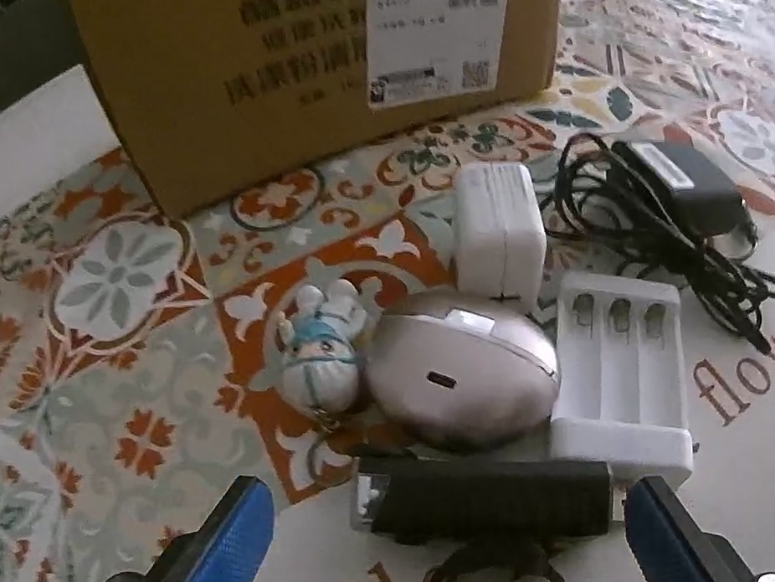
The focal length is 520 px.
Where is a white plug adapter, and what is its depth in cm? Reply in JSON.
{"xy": [499, 225], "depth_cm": 15.9}
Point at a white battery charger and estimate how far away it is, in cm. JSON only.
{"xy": [623, 380], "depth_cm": 17.0}
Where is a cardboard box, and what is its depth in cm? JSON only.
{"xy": [321, 37], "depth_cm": 19.3}
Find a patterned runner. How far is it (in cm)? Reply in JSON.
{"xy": [120, 313], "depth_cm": 20.5}
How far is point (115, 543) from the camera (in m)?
0.148
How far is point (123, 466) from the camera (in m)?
0.165
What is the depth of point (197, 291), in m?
0.209
